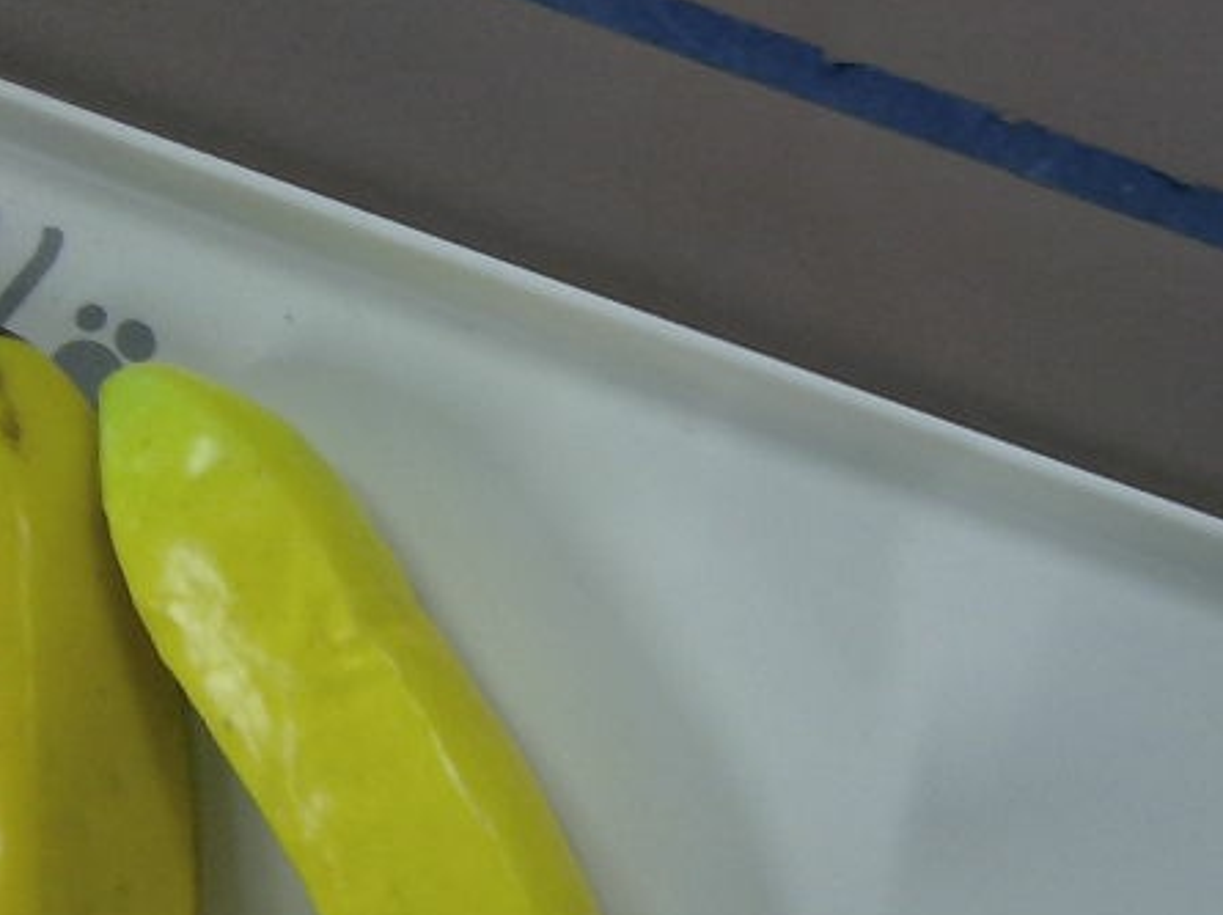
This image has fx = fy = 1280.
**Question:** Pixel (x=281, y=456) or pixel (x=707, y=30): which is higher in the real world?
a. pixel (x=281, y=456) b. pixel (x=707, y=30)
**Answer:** a

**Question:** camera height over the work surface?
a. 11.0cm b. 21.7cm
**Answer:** b

